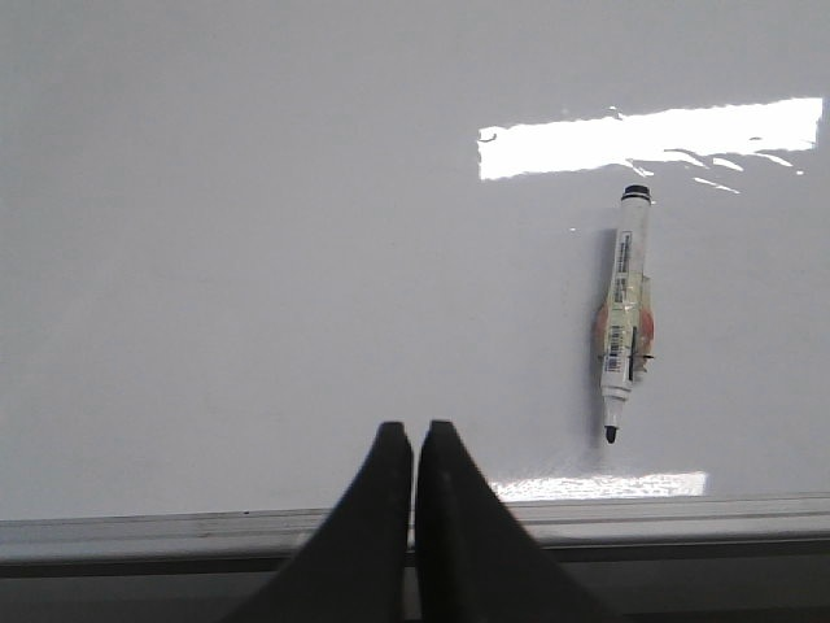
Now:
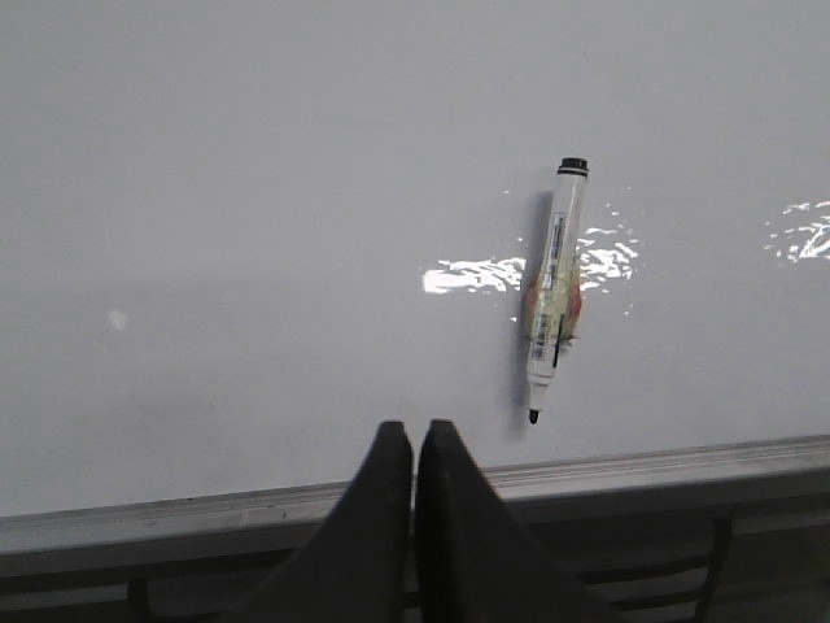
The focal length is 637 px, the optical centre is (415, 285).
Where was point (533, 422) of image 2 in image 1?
[611, 441]
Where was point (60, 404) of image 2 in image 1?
[135, 403]
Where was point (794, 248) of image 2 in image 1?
out of view
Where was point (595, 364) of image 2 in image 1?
[674, 393]
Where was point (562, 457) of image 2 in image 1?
[645, 494]
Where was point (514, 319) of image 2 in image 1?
[584, 347]
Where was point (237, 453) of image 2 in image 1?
[299, 465]
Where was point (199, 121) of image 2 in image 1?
[299, 165]
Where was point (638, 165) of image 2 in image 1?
[698, 209]
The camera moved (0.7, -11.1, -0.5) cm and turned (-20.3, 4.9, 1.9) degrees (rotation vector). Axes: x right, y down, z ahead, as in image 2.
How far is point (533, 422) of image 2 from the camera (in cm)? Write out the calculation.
Match in image 1: (611, 441)
Lens distortion: small
With the camera's turn undone = (611, 441) rotated by (20.3, -4.9, -1.9) degrees = (550, 206)
Disparity in y = 206 - 422 = -216 px
Pixels from centre = 206 - 285 = -79 px
Depth = (focal length · move down - pixels from centre · move ahead) / disparity = (637 · (-11.1) - (-79) · (-0.5)) / (-216) = (-7070.7 - 39.5) / (-216) = -7110.2 / (-216) = 32.9 cm
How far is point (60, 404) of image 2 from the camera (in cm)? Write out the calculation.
Match in image 1: (135, 403)
Lens distortion: small
With the camera's turn undone = (135, 403) rotated by (20.3, -4.9, -1.9) degrees = (69, 186)
Disparity in y = 186 - 404 = -218 px
Pixels from centre = 186 - 285 = -99 px
Depth = (focal length · move down - pixels from centre · move ahead) / disparity = (637 · (-11.1) - (-99) · (-0.5)) / (-218) = (-7070.7 - 49.5) / (-218) = -7120.2 / (-218) = 32.7 cm
